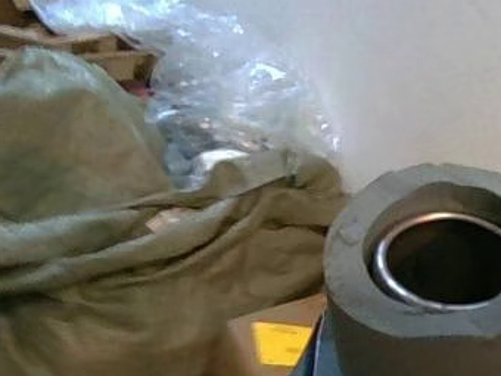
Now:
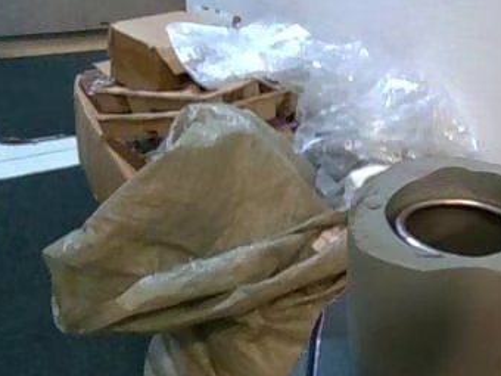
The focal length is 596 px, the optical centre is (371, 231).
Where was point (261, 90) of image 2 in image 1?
[119, 47]
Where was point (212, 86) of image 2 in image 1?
[61, 31]
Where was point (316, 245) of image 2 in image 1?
[151, 224]
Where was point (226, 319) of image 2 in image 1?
[36, 293]
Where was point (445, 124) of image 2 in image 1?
[309, 119]
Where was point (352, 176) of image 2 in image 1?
[203, 156]
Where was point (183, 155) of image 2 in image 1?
[7, 104]
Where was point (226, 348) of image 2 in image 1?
[33, 325]
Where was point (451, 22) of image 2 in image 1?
[329, 17]
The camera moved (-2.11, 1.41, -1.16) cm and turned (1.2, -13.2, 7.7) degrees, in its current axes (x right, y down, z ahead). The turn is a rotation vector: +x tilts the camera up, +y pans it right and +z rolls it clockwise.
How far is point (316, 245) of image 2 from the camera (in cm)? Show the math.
In image 1: (151, 224)
Lens distortion: small
With the camera's turn undone = (151, 224) rotated by (-1.2, 13.2, -7.7) degrees = (299, 256)
Shift in x = 299 - 316 = -17 px
Pixels from centre = 299 - 371 = -72 px
Depth = (focal length * move right - pixels from centre * move ahead) / shift = (596 * (-2.11) - (-72) * (-1.16)) / (-17) = (-1257.56 - 83.52) / (-17) = -1341.08 / (-17) = 78.9 cm
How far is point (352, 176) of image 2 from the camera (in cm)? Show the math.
In image 1: (203, 156)
Lens distortion: small
With the camera's turn undone = (203, 156) rotated by (-1.2, 13.2, -7.7) degrees = (337, 185)
Shift in x = 337 - 352 = -15 px
Pixels from centre = 337 - 371 = -34 px
Depth = (focal length * move right - pixels from centre * move ahead) / shift = (596 * (-2.11) - (-34) * (-1.16)) / (-15) = (-1257.56 - 39.44) / (-15) = -1297 / (-15) = 86.5 cm
